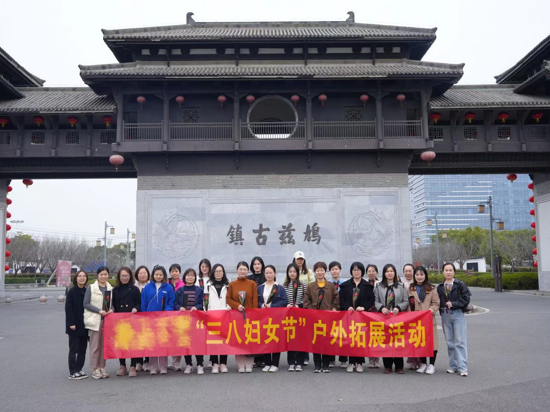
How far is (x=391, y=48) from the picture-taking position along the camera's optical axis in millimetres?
20390

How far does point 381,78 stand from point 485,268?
49122 mm

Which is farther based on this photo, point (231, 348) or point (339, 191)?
point (339, 191)

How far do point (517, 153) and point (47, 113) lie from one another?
1799 cm

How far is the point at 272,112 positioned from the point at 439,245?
153 ft

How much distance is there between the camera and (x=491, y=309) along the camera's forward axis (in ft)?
58.2

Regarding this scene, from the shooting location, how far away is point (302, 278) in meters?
8.96

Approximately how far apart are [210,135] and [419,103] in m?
7.81

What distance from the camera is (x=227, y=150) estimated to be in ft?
59.9

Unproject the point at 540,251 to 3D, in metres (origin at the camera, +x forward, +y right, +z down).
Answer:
(23.38, 11.92, 2.03)

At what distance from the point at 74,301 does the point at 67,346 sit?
3712 mm

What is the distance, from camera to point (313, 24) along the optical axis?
22537 mm

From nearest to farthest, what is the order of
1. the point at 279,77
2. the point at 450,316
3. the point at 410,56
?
the point at 450,316 < the point at 279,77 < the point at 410,56

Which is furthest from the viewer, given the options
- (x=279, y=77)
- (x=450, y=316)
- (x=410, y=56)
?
(x=410, y=56)

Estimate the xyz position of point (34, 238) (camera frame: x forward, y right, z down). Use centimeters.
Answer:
(6659, -3087, 416)

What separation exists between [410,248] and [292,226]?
4172mm

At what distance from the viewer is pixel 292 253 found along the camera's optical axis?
18127 mm

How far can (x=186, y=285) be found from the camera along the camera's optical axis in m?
8.27

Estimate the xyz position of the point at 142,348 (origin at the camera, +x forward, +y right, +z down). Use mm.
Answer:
(7861, -1999, 2158)

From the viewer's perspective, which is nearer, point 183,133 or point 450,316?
point 450,316

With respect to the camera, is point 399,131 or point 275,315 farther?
point 399,131

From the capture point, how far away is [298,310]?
27.0 feet

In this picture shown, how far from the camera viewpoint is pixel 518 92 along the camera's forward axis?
21.0m
